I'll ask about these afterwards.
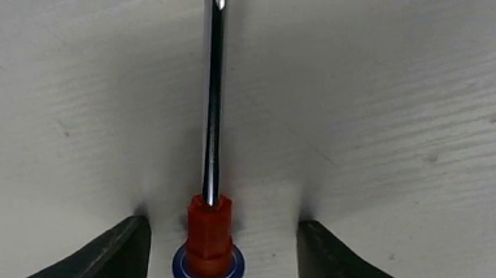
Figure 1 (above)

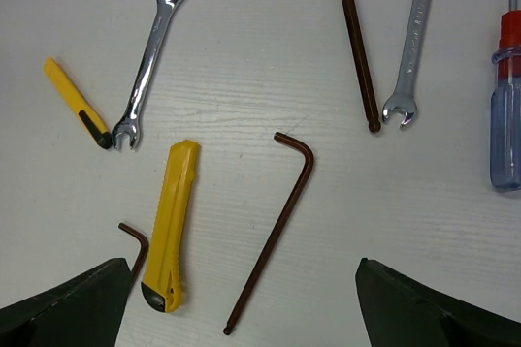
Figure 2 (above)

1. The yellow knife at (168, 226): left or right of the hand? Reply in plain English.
Left, as far as I can tell.
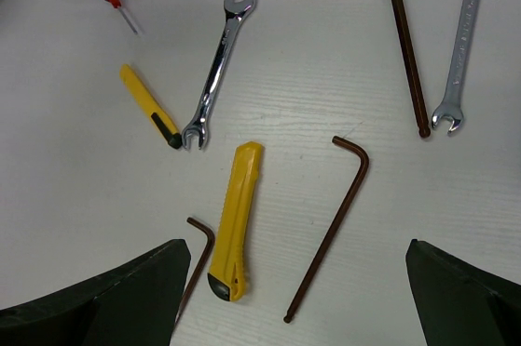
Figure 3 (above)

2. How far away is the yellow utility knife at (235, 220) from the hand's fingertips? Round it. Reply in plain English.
Roughly 15cm.
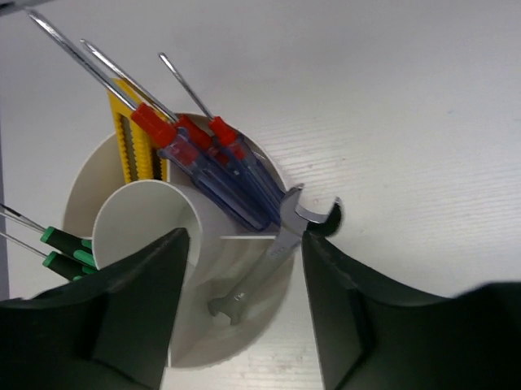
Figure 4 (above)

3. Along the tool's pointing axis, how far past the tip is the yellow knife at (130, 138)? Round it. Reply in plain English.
Roughly 6cm ahead of the tips.
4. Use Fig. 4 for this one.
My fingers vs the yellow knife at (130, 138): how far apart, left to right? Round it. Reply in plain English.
Close to 6cm left.
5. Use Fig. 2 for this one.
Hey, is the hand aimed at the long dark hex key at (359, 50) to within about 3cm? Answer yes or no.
no
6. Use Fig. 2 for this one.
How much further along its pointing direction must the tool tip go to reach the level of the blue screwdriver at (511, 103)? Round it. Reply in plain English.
Approx. 11cm.
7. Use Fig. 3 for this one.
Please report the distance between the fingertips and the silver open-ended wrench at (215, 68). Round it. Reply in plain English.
About 22cm from the silver open-ended wrench at (215, 68).
